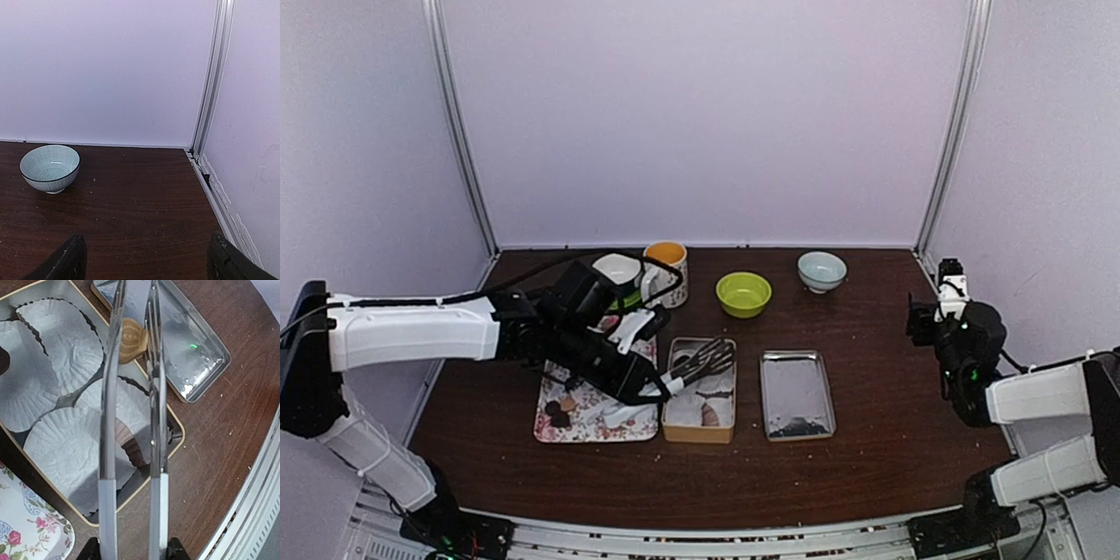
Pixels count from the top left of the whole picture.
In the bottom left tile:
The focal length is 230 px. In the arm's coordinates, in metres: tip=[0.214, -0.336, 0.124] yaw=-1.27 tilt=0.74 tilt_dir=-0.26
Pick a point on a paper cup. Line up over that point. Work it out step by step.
Paper cup: at (68, 445)
Going straight down, the gripper lands at: (133, 548)
Gap right in the picture ≈ -0.011 m
Gap up in the picture ≈ 0.058 m
Picture right, in the arm's axes = (cos(yaw), sin(yaw)) = (cos(-1.27), sin(-1.27)) = (0.296, -0.955)
Picture up, in the arm's axes = (-sin(yaw), cos(yaw)) = (0.955, 0.296)
Move = gap right × picture right + gap up × picture up = -0.011 × (0.296, -0.955) + 0.058 × (0.955, 0.296) = (0.052, 0.028) m
Goal = tip + move = (0.214, -0.336) + (0.052, 0.028) = (0.266, -0.308) m
Distance to move = √(0.052² + 0.028²) = 0.059 m
Lined up before moving (within 0.02 m)? 0.059 ≥ 0.02, so no
